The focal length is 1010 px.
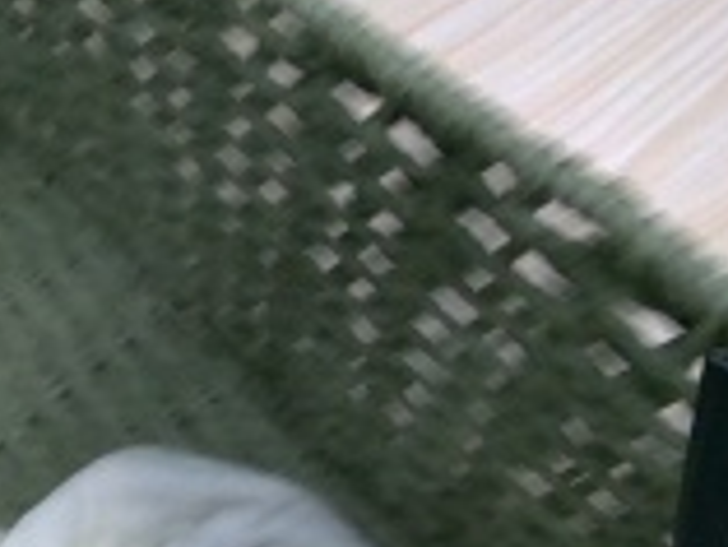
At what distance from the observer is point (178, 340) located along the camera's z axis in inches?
9.71

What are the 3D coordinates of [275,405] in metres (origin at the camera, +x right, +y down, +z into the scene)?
(-0.021, 0.031, 0.236)

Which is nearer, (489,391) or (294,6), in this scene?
(294,6)

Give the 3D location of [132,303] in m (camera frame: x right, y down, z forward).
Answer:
(-0.059, 0.008, 0.251)

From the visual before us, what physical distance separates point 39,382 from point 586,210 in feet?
0.499

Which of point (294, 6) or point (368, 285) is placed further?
point (368, 285)

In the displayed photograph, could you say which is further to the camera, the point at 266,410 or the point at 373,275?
the point at 266,410

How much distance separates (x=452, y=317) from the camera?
16.7 centimetres

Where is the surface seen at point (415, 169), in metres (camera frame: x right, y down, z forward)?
(0.007, -0.015, 0.153)

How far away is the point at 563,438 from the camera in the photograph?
0.164m

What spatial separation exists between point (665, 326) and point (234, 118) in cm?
8.5

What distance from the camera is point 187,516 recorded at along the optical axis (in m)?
0.205

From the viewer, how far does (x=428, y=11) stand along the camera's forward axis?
0.331 meters

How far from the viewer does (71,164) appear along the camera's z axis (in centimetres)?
24.9

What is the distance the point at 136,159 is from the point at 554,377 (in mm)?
110

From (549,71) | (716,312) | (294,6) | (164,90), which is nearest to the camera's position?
(716,312)

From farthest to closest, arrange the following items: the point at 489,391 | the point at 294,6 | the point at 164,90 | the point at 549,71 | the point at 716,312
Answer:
the point at 549,71, the point at 164,90, the point at 489,391, the point at 294,6, the point at 716,312

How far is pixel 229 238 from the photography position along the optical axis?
0.209 metres

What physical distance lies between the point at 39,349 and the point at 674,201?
0.177 meters

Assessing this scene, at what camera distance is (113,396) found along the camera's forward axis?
0.237 m

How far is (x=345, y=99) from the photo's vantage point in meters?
0.156

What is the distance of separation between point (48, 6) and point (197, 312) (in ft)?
0.258

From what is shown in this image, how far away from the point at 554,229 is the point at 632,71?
199 mm
